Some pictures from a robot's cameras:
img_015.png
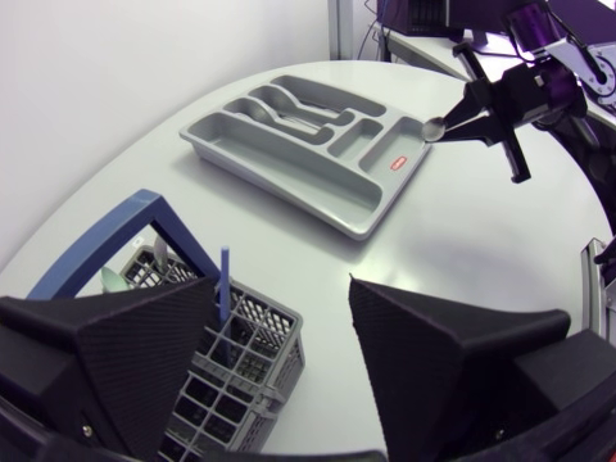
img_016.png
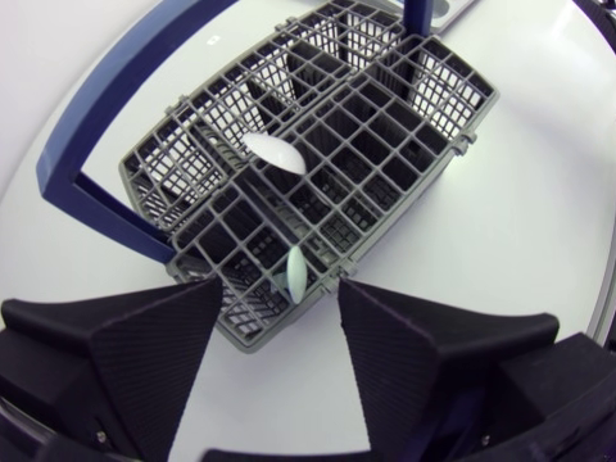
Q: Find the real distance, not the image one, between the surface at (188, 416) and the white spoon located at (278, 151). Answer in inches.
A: 10.6 inches
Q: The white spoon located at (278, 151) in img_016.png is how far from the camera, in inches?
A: 4.5 inches
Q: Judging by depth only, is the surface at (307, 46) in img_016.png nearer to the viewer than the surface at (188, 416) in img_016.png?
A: yes
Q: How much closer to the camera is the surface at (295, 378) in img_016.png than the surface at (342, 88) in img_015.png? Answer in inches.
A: 11.1 inches
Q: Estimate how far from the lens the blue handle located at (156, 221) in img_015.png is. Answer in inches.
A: 4.9 inches
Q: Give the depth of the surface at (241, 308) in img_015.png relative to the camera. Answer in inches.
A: 7.1 inches
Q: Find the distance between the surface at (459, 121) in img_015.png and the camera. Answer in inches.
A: 10.2 inches
